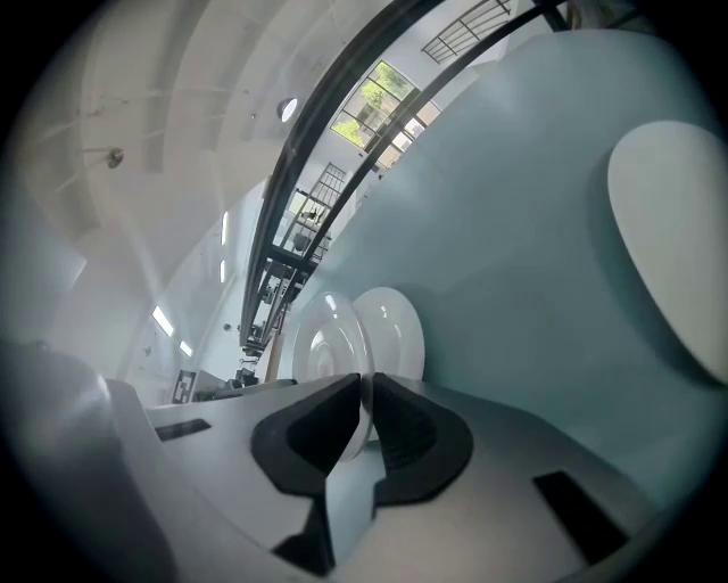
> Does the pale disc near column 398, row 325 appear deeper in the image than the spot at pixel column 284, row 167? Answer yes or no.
No
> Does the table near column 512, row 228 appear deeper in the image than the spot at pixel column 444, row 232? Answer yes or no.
No
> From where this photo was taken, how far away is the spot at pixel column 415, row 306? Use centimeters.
Approximately 17.3 centimeters
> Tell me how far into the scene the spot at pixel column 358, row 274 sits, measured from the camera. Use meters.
Approximately 0.304 meters
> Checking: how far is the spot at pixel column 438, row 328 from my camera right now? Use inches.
Approximately 5.6 inches
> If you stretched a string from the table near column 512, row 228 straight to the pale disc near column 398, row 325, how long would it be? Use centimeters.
Approximately 13.7 centimeters
